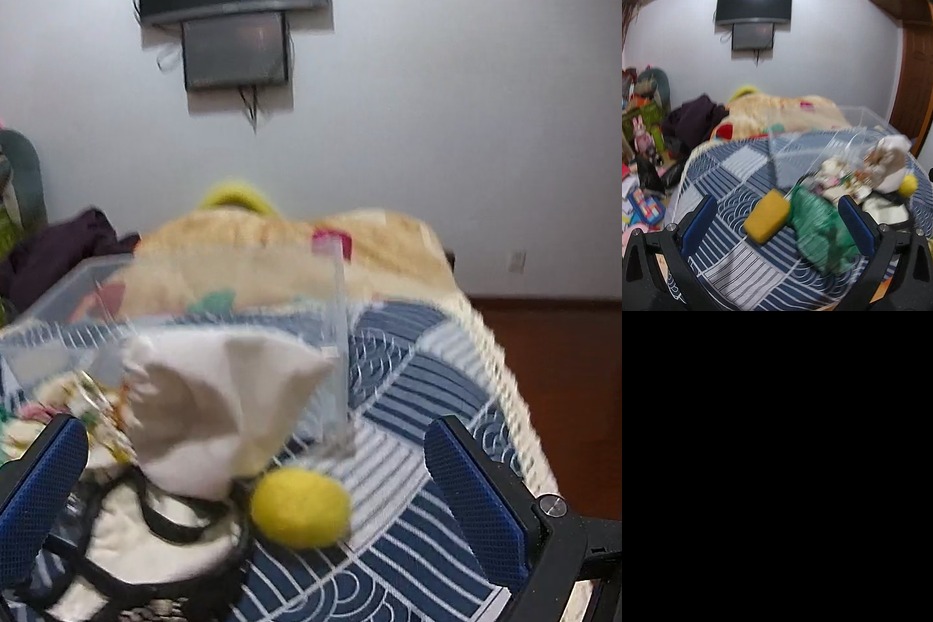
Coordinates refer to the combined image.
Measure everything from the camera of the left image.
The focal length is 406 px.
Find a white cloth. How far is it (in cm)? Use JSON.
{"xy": [212, 405], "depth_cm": 18.1}
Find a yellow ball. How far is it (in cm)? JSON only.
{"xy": [302, 508], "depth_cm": 16.3}
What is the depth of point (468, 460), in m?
0.09
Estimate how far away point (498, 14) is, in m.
1.06
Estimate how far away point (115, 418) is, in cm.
21.8
